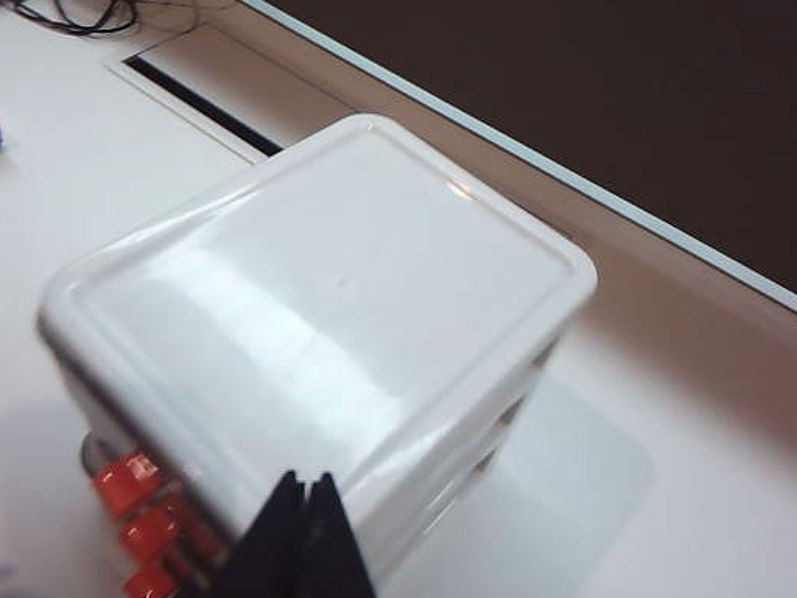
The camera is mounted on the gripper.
The distance from the camera to the box seen at (347, 313) comes out to 24.8 centimeters.
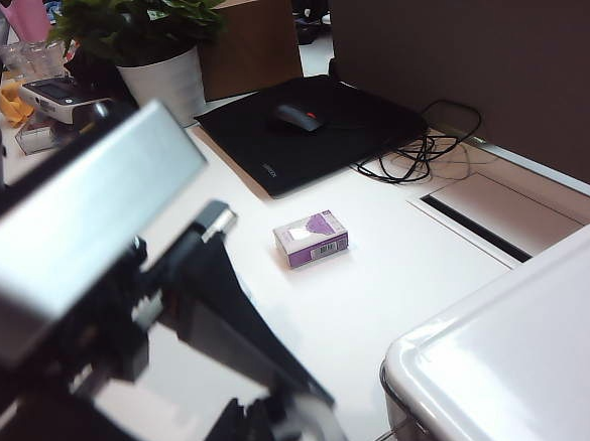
The distance from the camera to the box seen at (315, 237) comes out to 52.0 centimeters.
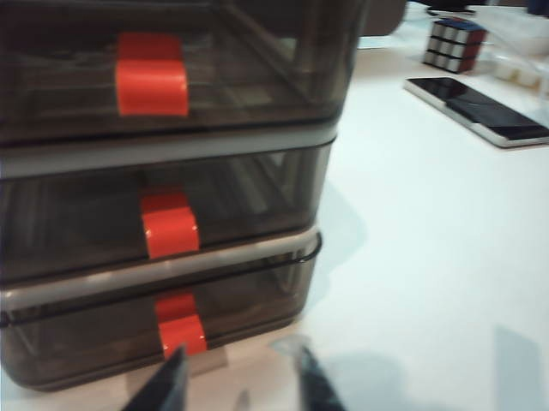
The distance from the camera to the glossy black phone seen at (485, 116) comes out to 42.2 centimeters.
